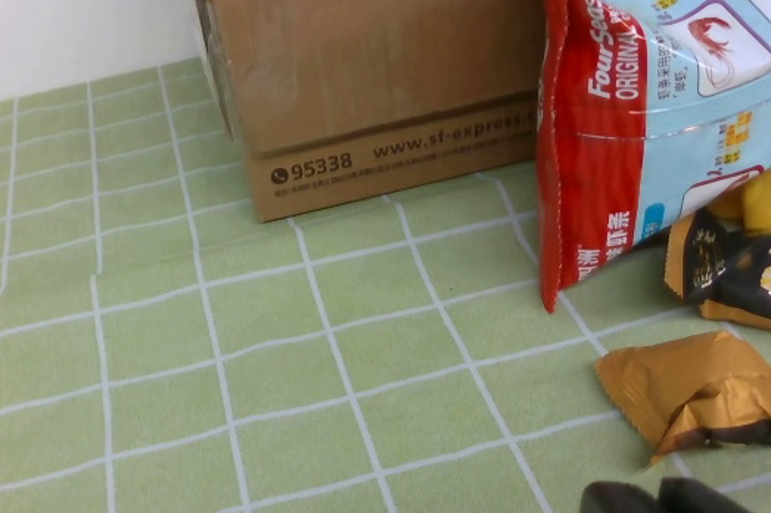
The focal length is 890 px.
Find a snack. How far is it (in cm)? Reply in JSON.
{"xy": [655, 118], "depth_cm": 31.0}
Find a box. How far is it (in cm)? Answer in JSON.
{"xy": [369, 74], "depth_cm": 39.4}
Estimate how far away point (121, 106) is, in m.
0.567
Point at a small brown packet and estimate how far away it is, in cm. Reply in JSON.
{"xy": [693, 391], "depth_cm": 28.7}
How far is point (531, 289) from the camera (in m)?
0.376
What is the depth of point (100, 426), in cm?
35.3
